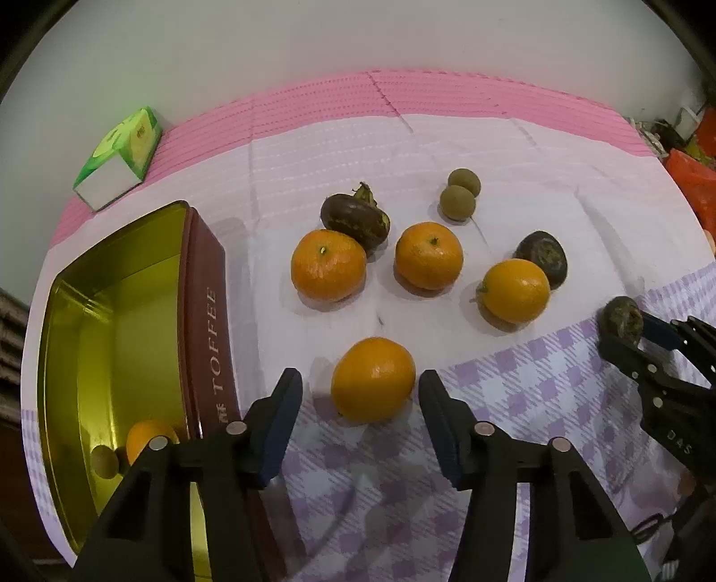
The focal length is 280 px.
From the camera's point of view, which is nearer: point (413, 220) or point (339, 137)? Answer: Point (413, 220).
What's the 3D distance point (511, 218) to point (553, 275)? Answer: 6.0 centimetres.
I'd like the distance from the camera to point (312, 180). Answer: 19.9 centimetres.
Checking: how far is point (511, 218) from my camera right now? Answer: 18.0 centimetres.
